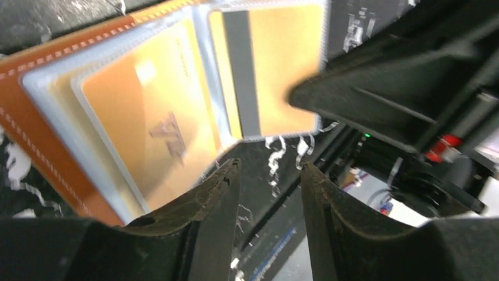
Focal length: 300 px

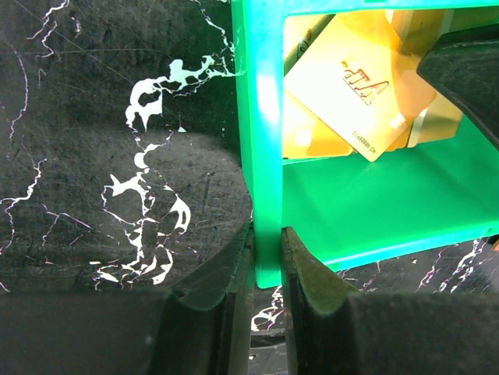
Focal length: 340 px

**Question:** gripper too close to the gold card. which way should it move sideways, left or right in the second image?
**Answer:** left

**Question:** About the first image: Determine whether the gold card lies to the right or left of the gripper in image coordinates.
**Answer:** left

